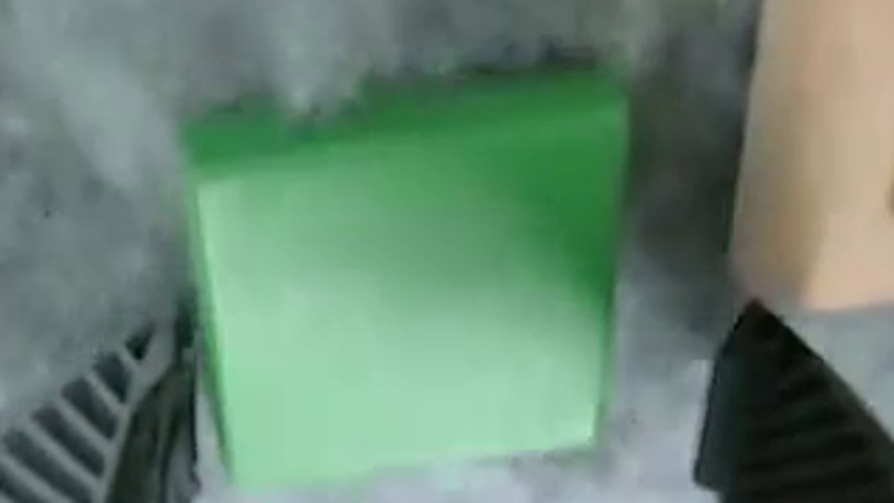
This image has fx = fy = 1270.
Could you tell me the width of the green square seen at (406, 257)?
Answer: The green square seen at (406, 257): about 0.035 meters.
